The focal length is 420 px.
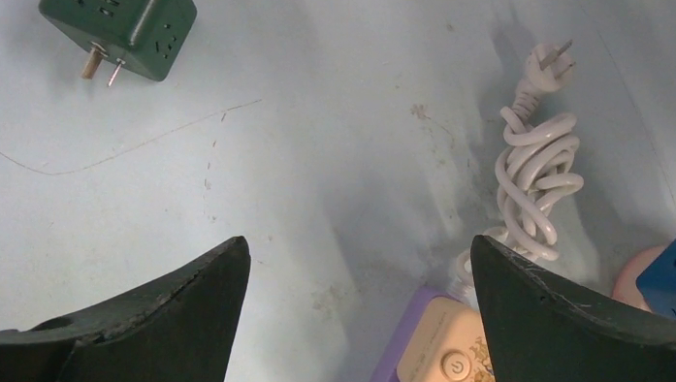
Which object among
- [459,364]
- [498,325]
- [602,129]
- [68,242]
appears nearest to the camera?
[498,325]

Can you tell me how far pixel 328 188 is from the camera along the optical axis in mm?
290

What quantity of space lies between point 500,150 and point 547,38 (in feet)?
0.332

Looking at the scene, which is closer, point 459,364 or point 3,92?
point 459,364

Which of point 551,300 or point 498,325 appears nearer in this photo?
point 551,300

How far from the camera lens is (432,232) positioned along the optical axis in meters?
0.293

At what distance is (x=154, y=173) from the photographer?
282 mm

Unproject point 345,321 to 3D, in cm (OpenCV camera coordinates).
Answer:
(0.6, 8.8, 28.1)

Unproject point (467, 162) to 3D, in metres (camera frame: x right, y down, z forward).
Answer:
(0.096, -0.021, 0.300)

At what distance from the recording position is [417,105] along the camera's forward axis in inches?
11.89

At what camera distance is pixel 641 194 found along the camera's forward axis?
0.310 metres

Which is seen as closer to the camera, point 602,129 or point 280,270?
point 280,270

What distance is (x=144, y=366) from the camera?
0.081m

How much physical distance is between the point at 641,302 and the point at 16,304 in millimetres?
409

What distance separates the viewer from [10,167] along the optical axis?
0.276 m

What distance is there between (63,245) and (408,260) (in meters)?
0.224

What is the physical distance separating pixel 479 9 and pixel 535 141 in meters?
0.120

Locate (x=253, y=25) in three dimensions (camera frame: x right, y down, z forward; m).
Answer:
(-0.059, -0.116, 0.298)

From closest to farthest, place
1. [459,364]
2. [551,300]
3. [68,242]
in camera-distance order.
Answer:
[551,300], [459,364], [68,242]

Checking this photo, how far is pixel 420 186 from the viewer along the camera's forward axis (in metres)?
0.296

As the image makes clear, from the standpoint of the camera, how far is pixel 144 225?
0.278m

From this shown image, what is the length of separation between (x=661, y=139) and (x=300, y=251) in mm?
300

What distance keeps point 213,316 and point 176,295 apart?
0.077 ft
